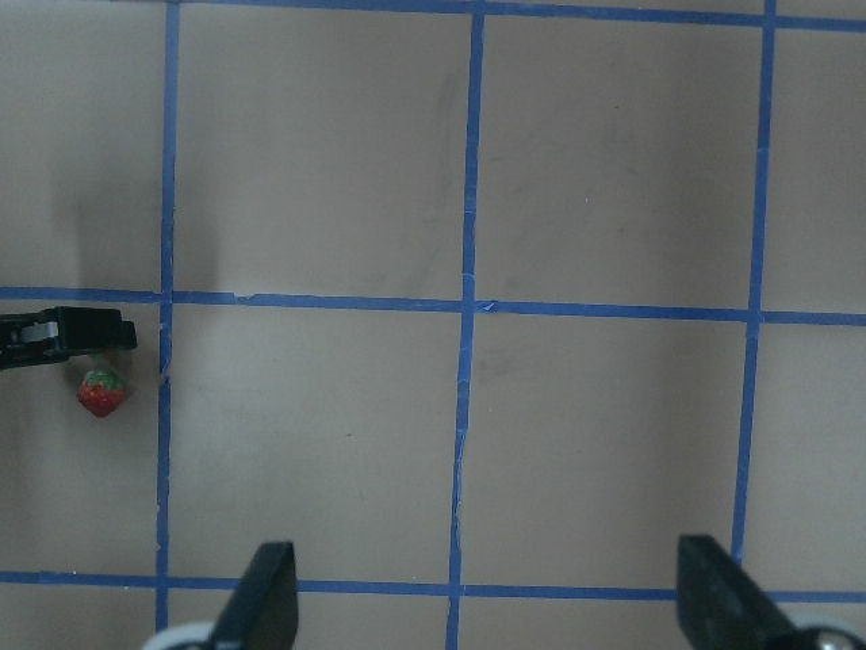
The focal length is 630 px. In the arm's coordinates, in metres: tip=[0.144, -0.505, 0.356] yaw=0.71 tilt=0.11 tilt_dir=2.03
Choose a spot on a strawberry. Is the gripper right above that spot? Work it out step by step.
Strawberry: at (100, 392)
Where the gripper would land: (443, 400)
Offset right in the picture ≈ -0.263 m
Offset up in the picture ≈ 0.016 m
Picture right, in the arm's axes = (cos(yaw), sin(yaw)) = (cos(0.71), sin(0.71)) = (0.758, 0.652)
Picture up, in the arm's axes = (-sin(yaw), cos(yaw)) = (-0.652, 0.758)
Move = offset right × picture right + offset up × picture up = -0.263 × (0.758, 0.652) + 0.016 × (-0.652, 0.758) = (-0.210, -0.159) m
New position = tip + move = (0.144, -0.505) + (-0.210, -0.159) = (-0.066, -0.664) m
Distance to move = √((-0.210)² + (-0.159)²) = 0.263 m
Lined up (within 0.02 m)? 0.263 ≥ 0.02, so no
